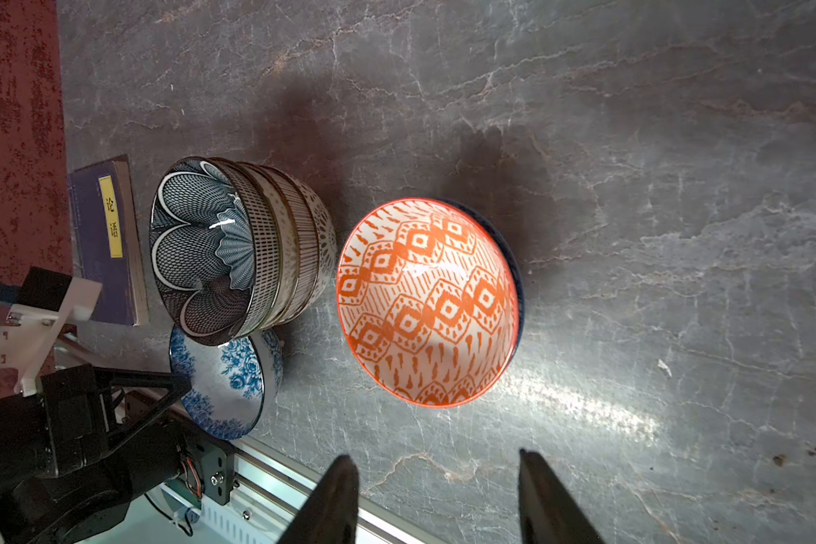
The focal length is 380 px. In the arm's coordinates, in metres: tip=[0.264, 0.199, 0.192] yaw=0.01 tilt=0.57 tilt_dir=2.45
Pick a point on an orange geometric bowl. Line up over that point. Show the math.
Orange geometric bowl: at (426, 289)
Spot straight below the gripper: (552, 317)
Offset right in the image ~ -0.084 m
Offset up in the image ~ 0.015 m
Image right, in the arm's axes = (cos(yaw), sin(yaw)) = (cos(0.01), sin(0.01)) = (1.000, 0.010)
Image up, in the arm's axes = (-sin(yaw), cos(yaw)) = (-0.010, 1.000)
Move = offset right * image right + offset up * image up = -0.084 * (1.000, 0.010) + 0.015 * (-0.010, 1.000) = (-0.084, 0.014) m
Target = tip + move = (0.264, 0.199) + (-0.084, 0.014) = (0.180, 0.213) m
Length of the move = sqrt((-0.084)**2 + 0.014**2) = 0.085 m
Lined up to begin with (within 0.02 m)? 0.085 >= 0.02, so no
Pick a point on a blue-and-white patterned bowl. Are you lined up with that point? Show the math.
Blue-and-white patterned bowl: at (236, 371)
Spot straight below the gripper: (552, 317)
Offset right in the image ~ -0.303 m
Offset up in the image ~ -0.083 m
Image right, in the arm's axes = (cos(yaw), sin(yaw)) = (cos(0.01), sin(0.01)) = (1.000, 0.010)
Image up, in the arm's axes = (-sin(yaw), cos(yaw)) = (-0.010, 1.000)
Move = offset right * image right + offset up * image up = -0.303 * (1.000, 0.010) + (-0.083) * (-0.010, 1.000) = (-0.302, -0.086) m
Target = tip + move = (0.264, 0.199) + (-0.302, -0.086) = (-0.038, 0.113) m
Length of the move = sqrt((-0.302)**2 + (-0.086)**2) = 0.314 m
Lined up (within 0.02 m)? 0.314 >= 0.02, so no
